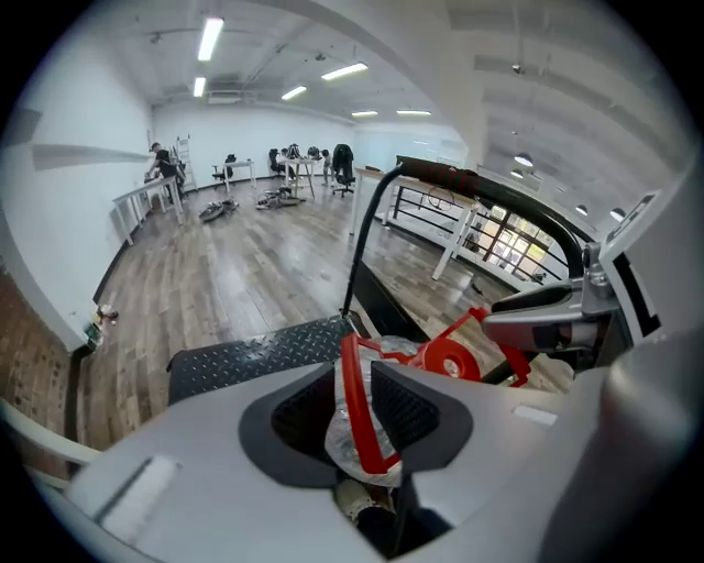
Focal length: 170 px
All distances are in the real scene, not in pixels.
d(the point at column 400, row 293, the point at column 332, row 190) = 3.4 m.
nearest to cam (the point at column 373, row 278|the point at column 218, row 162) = The point at column 373, row 278.
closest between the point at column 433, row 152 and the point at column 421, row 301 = The point at column 421, row 301.
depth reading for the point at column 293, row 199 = 2.6 m.
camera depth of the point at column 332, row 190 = 3.7 m.
